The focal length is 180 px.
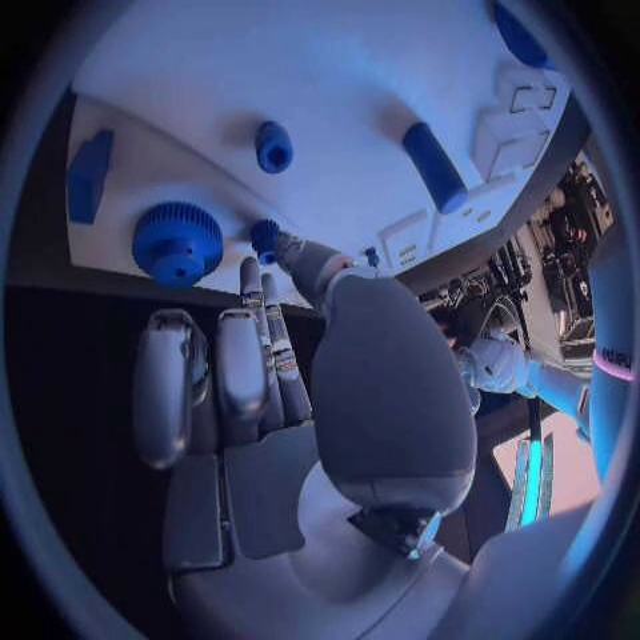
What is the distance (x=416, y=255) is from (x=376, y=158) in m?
0.188

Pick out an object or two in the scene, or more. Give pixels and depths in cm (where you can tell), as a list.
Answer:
- board (334, 80)
- round blue stud (274, 148): 5.3 cm
- blue gear (176, 243): 8.2 cm
- small blue peg (266, 236): 11.4 cm
- blue block (90, 175)

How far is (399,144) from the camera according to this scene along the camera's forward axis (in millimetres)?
72

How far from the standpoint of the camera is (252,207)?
0.325ft

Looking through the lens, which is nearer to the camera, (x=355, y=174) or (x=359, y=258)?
(x=355, y=174)

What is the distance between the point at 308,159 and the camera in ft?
0.242

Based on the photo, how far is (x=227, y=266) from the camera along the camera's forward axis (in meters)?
0.143

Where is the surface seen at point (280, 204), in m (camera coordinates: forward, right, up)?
(0.096, -0.020, 0.054)

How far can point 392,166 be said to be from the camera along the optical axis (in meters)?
0.087

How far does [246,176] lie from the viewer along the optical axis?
0.070 meters

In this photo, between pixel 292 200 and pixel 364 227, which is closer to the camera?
pixel 292 200

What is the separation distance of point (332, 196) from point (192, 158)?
0.082 meters

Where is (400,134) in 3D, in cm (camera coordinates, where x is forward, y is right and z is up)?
(6.5, 4.3, 7.5)

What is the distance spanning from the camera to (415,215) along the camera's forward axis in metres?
0.149

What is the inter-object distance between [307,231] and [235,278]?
3.25 inches

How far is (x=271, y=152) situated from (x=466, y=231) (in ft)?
0.956

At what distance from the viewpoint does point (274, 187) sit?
0.082 m
